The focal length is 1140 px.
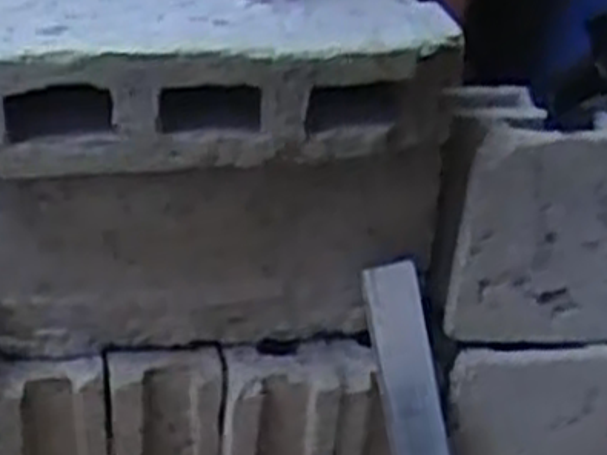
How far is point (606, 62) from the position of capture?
1098 mm

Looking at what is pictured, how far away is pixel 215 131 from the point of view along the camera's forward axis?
0.904 meters

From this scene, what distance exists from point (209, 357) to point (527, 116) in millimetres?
366

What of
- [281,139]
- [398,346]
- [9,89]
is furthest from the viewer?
[398,346]

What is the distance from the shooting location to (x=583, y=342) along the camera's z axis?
41.51 inches

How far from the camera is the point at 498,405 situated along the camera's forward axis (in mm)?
1039

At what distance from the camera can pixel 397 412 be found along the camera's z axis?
3.327 ft

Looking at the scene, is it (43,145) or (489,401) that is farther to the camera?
(489,401)

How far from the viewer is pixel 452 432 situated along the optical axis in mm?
1059

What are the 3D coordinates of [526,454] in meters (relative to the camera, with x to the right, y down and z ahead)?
(0.210, 0.213, 1.063)

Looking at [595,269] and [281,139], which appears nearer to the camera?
[281,139]

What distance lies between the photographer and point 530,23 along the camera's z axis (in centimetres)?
126.9

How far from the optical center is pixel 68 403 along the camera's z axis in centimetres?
103.8

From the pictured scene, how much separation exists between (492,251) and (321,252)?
0.152 m

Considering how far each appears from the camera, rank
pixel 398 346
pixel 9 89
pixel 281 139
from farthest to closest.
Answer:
pixel 398 346
pixel 281 139
pixel 9 89

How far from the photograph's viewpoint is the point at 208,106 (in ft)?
2.933

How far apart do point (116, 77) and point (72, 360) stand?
28.0 cm

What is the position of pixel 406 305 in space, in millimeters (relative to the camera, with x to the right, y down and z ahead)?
(94, 70, 1035)

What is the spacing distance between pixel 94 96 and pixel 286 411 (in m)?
0.353

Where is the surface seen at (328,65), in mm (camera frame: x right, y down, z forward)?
(19, -124, 886)

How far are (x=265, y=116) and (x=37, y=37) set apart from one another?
7.12 inches

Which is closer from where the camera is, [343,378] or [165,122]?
[165,122]

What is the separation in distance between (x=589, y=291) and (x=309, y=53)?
36.1 centimetres
